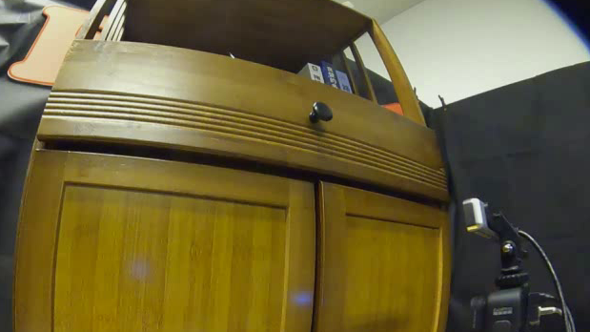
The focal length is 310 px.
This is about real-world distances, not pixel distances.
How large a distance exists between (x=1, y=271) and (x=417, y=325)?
2.380 ft

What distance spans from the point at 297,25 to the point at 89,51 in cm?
55.5

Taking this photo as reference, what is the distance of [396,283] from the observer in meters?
0.34

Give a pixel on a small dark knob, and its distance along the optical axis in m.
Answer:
(319,113), 0.334 m

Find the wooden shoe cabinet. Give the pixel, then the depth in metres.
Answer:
(166,287), 0.204 metres

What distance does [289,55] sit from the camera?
78.9 cm

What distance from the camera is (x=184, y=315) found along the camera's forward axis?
0.20 m

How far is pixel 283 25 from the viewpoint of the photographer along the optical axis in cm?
68.5

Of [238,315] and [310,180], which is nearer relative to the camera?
[238,315]

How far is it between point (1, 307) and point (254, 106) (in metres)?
0.60

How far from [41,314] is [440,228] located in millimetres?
504

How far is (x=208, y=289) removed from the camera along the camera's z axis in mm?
223

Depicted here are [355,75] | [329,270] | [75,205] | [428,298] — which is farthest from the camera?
[355,75]

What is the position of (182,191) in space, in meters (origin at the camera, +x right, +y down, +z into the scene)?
(-0.093, 0.023, 0.241)

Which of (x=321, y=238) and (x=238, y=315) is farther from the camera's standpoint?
(x=321, y=238)

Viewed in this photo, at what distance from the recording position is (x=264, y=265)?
0.849 feet

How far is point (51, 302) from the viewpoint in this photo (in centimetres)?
14.6

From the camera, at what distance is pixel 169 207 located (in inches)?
9.09

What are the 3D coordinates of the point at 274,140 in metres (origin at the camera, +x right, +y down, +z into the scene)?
(-0.020, -0.029, 0.305)
